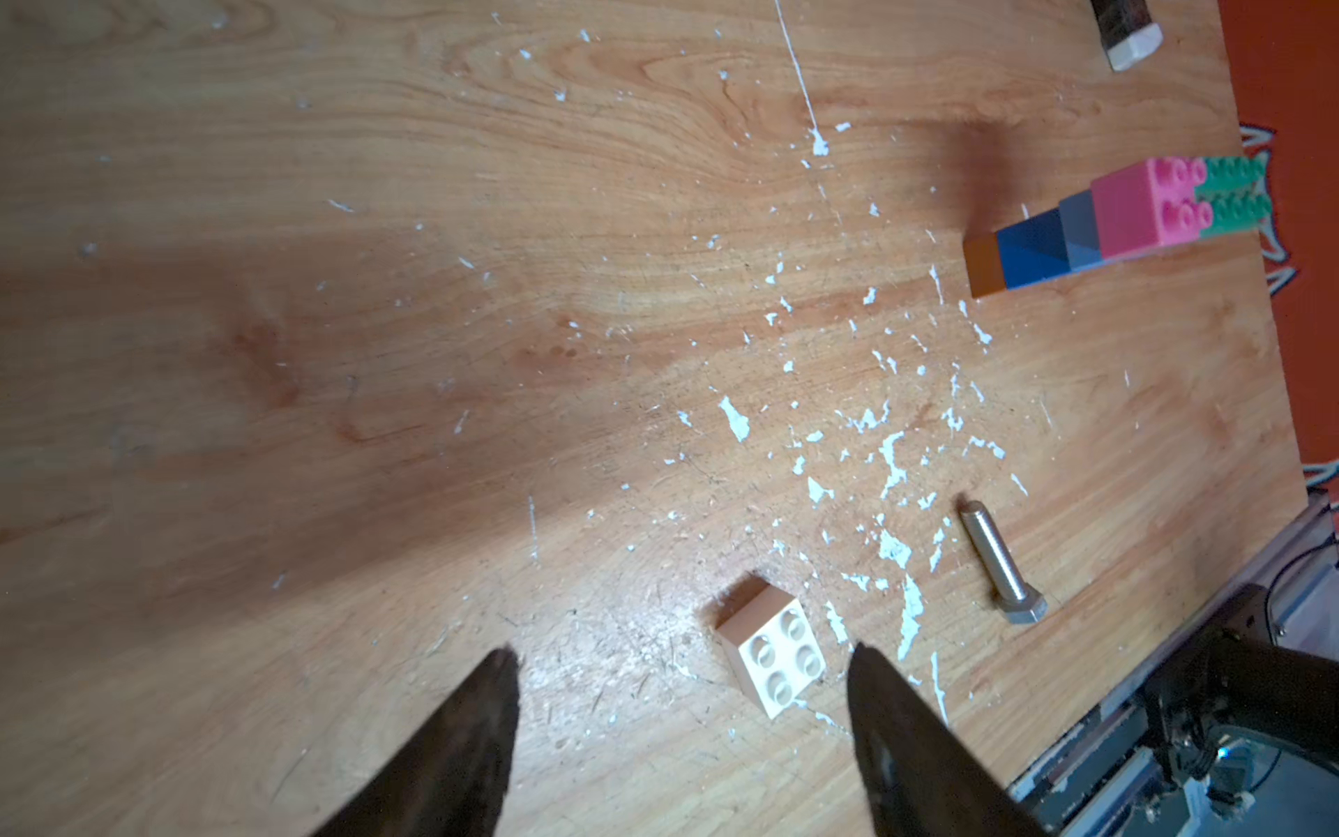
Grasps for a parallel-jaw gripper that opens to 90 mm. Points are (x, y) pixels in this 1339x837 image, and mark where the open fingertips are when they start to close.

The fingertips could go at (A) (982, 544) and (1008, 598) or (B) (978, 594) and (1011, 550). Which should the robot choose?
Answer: B

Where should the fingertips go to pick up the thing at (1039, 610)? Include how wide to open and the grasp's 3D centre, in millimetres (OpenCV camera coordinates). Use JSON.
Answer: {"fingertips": [[967, 585], [1014, 545]], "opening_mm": 45, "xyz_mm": [176, 84, 263]}

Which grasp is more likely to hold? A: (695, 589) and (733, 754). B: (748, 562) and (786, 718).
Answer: B

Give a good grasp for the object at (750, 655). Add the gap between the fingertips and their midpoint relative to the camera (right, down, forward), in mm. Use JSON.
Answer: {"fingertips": [[713, 687], [808, 603]], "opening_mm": 55, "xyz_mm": [37, 95, 200]}

